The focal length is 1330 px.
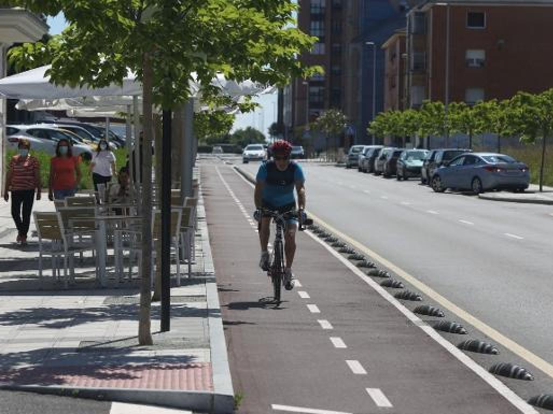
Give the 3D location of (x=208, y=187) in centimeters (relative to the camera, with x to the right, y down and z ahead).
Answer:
(-264, -76, 5176)

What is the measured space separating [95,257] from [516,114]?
31063 millimetres

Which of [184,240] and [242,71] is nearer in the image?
[242,71]

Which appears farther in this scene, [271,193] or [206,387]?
[271,193]

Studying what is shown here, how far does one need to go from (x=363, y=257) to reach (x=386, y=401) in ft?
35.2

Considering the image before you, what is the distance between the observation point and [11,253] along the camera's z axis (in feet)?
62.6

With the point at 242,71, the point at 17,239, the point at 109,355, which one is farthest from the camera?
the point at 17,239

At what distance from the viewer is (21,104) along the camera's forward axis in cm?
2053

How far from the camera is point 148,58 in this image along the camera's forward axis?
35.4 feet

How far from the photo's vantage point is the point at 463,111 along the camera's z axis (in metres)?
69.6

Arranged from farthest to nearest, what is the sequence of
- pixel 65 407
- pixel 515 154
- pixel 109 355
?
pixel 515 154 → pixel 109 355 → pixel 65 407

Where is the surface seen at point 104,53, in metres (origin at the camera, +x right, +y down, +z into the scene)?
(-1.43, -1.28, 11.08)

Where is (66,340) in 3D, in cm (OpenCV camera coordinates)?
(-164, 105, 1044)

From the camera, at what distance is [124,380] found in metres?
8.52

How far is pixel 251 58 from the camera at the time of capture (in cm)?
1211

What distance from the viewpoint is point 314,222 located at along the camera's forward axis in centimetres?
2855

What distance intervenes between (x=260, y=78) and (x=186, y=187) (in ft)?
24.4

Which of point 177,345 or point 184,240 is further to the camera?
point 184,240

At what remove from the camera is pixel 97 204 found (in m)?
18.5

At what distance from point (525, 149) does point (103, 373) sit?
57.7m

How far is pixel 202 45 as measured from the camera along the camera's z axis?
35.6 ft

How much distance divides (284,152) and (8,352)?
4.79m

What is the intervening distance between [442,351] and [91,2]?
3871 mm
